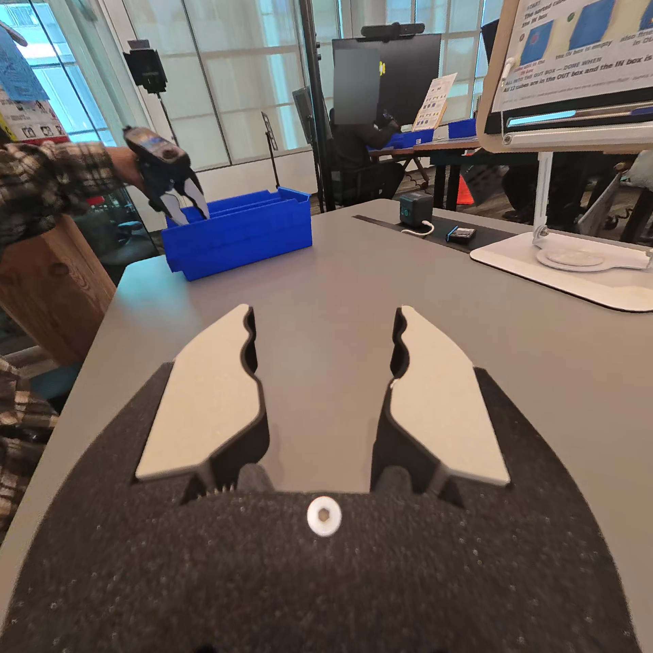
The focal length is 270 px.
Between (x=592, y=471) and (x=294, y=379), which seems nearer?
(x=592, y=471)

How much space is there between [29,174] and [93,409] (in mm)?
415

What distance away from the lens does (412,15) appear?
4.624m

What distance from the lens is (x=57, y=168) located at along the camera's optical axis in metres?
0.444

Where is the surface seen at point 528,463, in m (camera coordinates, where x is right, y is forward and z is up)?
(0.046, 0.062, -0.031)

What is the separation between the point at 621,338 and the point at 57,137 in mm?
1001

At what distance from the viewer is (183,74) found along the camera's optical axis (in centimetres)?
384.7

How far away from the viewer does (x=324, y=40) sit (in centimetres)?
436.2

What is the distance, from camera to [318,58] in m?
1.108

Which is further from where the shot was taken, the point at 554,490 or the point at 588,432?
the point at 588,432

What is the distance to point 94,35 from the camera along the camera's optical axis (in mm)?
3169

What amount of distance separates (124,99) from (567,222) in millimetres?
5067

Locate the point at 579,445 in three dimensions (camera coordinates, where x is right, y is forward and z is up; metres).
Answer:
(0.171, 0.185, -0.080)

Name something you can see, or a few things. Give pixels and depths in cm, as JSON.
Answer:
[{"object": "plaid sleeve", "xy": [53, 177], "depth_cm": 44.8}, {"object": "stand", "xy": [565, 268], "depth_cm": 36.1}, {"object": "instruction sheet", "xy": [579, 53], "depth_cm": 28.3}, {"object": "grey table", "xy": [353, 282], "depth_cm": 43.0}]

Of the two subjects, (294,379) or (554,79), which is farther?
(554,79)

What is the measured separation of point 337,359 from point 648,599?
23.2cm

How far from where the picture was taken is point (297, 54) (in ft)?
14.117

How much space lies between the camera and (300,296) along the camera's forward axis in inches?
16.43
